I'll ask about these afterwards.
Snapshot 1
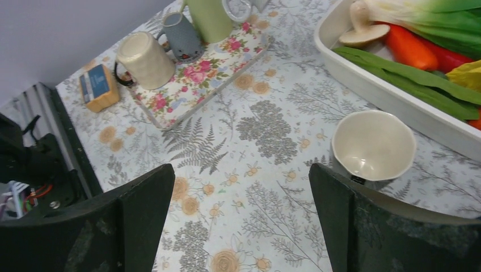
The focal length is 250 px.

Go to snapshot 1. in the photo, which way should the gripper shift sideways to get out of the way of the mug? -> right
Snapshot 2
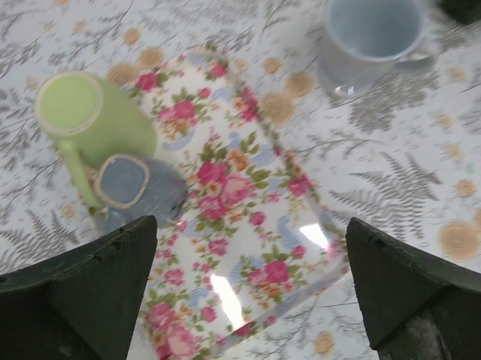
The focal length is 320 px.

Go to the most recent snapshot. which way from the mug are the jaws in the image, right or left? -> right
